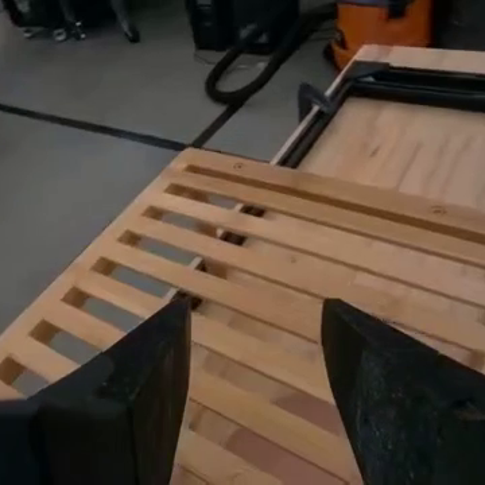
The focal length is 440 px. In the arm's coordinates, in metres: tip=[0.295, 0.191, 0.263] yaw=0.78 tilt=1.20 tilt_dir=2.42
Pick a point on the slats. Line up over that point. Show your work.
Slats: pixel (256, 311)
Spot straight below the gripper: (293, 477)
Offset right in the picture ≈ -0.010 m
Offset up in the picture ≈ 0.083 m
Picture right, in the arm's axes = (cos(yaw), sin(yaw)) = (cos(0.78), sin(0.78)) = (0.711, 0.703)
Picture up, in the arm's axes = (-sin(yaw), cos(yaw)) = (-0.703, 0.711)
Move = offset right * picture right + offset up * picture up = -0.010 * (0.711, 0.703) + 0.083 * (-0.703, 0.711) = (-0.065, 0.052) m
Goal = tip + move = (0.295, 0.191) + (-0.065, 0.052) = (0.230, 0.243) m
Distance to move = sqrt((-0.065)^2 + 0.052^2) = 0.083 m
Lined up before the move (within 0.02 m)? 0.083 >= 0.02, so no
